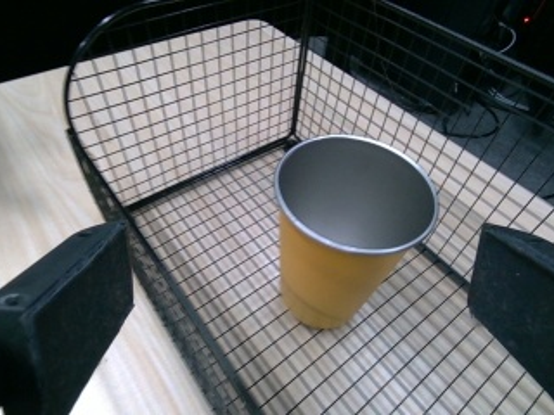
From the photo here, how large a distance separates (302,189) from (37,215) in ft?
0.770

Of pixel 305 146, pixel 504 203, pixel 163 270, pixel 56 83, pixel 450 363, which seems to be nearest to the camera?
pixel 163 270

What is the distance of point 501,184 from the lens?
385 millimetres

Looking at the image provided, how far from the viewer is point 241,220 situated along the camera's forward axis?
329mm

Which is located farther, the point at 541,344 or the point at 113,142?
the point at 113,142

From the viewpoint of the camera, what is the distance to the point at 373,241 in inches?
10.06

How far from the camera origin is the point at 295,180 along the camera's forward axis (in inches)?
9.05

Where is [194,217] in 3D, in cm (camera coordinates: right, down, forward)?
(-7.2, 0.8, 32.7)

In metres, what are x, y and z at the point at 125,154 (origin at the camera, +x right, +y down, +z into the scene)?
(-0.153, -0.053, 0.373)

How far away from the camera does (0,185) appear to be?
333 millimetres

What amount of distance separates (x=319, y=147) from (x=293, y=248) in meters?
0.066

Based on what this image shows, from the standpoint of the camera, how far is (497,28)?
5.140 feet

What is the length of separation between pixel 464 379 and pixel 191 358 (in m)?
0.180

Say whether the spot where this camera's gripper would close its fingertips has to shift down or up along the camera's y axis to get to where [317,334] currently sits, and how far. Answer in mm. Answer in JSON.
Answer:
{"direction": "down", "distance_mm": 83}

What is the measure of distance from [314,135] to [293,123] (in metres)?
0.034

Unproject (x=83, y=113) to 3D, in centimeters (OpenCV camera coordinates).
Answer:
(-21.6, -10.6, 41.1)

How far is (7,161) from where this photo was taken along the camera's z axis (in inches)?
13.89

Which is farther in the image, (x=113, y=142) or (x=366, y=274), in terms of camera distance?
(x=113, y=142)

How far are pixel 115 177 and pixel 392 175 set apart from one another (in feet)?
0.835

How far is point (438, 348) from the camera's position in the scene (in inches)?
10.46

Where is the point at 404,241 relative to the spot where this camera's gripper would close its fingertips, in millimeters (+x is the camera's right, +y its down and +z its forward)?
(68, 13, 104)

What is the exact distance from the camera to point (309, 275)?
0.205 m

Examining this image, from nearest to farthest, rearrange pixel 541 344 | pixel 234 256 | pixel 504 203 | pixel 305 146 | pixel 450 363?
pixel 541 344
pixel 305 146
pixel 450 363
pixel 234 256
pixel 504 203

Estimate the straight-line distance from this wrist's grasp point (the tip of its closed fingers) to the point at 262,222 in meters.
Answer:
0.218

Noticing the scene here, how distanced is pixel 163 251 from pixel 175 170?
0.318ft

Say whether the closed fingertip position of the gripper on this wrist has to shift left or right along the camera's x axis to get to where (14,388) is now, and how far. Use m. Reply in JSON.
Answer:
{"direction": "left", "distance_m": 0.044}

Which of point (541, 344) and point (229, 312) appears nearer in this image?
point (541, 344)
